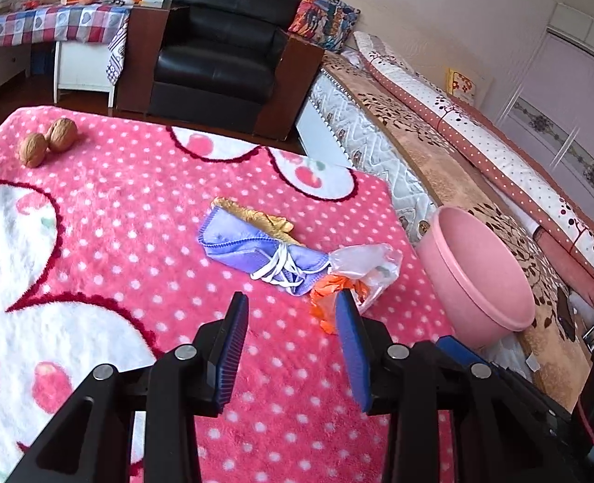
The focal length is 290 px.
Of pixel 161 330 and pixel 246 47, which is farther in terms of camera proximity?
pixel 246 47

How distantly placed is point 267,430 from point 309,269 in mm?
118

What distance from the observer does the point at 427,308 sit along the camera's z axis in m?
0.262

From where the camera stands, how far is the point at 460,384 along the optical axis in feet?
0.226

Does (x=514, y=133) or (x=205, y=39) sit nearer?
(x=205, y=39)

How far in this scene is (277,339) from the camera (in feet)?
0.633

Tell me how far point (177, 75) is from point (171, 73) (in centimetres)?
2.7

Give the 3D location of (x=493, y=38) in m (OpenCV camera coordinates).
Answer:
(1.770, -1.761, 1.591)

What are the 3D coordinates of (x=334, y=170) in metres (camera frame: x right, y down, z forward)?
(0.049, -0.092, 0.362)

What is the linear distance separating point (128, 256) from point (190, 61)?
3.896 ft

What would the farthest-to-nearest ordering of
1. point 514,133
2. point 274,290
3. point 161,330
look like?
point 514,133 > point 274,290 > point 161,330

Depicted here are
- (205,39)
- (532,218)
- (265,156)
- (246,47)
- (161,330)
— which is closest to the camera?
(161,330)

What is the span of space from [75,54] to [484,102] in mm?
3195

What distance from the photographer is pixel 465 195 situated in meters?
0.556

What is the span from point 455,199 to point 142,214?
0.577m

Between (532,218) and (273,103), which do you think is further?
(273,103)

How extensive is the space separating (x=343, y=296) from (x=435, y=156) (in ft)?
2.256

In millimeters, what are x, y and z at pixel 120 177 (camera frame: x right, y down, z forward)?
(-164, -58, 226)

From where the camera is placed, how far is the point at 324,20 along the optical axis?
1292 millimetres

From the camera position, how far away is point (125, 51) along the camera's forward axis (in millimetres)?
868

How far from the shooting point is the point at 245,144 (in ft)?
1.045

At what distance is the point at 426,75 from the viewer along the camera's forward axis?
5.815 ft

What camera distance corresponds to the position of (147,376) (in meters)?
0.072
